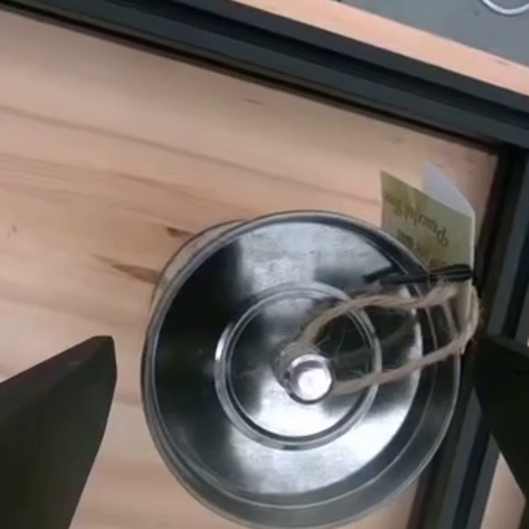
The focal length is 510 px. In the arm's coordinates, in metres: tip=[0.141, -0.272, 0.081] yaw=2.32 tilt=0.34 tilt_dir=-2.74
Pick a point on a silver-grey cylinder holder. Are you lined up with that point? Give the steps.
Silver-grey cylinder holder: at (303, 368)
Where the gripper would land: (292, 349)
Error right in the picture ~ 0.002 m
Error up in the picture ~ -0.003 m
Picture right, in the arm's axes = (cos(yaw), sin(yaw)) = (cos(2.32), sin(2.32)) = (-0.681, 0.732)
Picture up, in the arm's axes = (-sin(yaw), cos(yaw)) = (-0.732, -0.681)
Move = error right * picture right + error up * picture up = 0.002 * (-0.681, 0.732) + (-0.003) * (-0.732, -0.681) = (0.001, 0.004) m
New position = tip + move = (0.141, -0.272) + (0.001, 0.004) = (0.142, -0.268) m
Length of the move = sqrt(0.001**2 + 0.004**2) = 0.004 m
Lined up (within 0.02 m)? 0.004 < 0.02, so yes
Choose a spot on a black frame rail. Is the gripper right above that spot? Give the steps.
Black frame rail: at (526, 221)
Where the gripper would land: (292, 349)
Error right in the picture ~ 0.111 m
Error up in the picture ~ 0.035 m
Picture right, in the arm's axes = (cos(yaw), sin(yaw)) = (cos(2.32), sin(2.32)) = (-0.681, 0.732)
Picture up, in the arm's axes = (-sin(yaw), cos(yaw)) = (-0.732, -0.681)
Move = error right * picture right + error up * picture up = 0.111 * (-0.681, 0.732) + 0.035 * (-0.732, -0.681) = (-0.101, 0.057) m
New position = tip + move = (0.141, -0.272) + (-0.101, 0.057) = (0.040, -0.215) m
Length of the move = sqrt((-0.101)**2 + 0.057**2) = 0.116 m
Lined up (within 0.02 m)? 0.116 >= 0.02, so no
